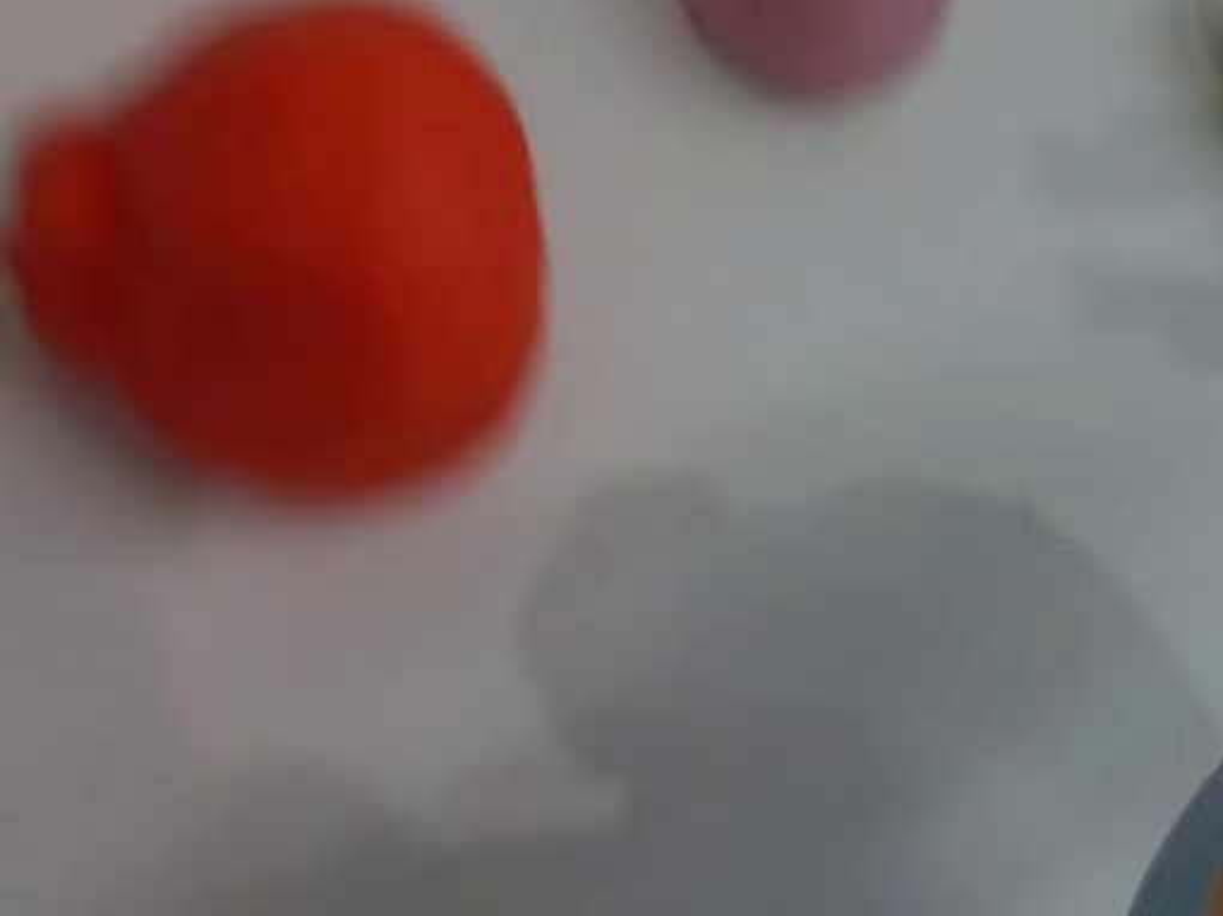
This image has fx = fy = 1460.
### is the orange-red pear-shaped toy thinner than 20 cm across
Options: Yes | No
Yes

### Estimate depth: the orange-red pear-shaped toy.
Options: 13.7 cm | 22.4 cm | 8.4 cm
22.4 cm

